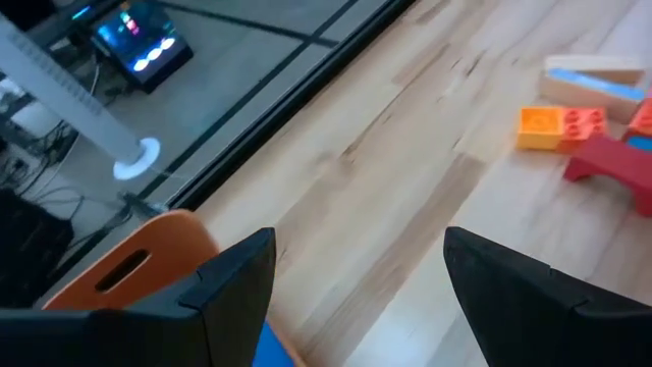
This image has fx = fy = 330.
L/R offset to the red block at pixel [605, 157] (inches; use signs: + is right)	+7.5
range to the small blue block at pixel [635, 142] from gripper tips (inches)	10.7
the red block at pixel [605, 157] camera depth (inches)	9.3
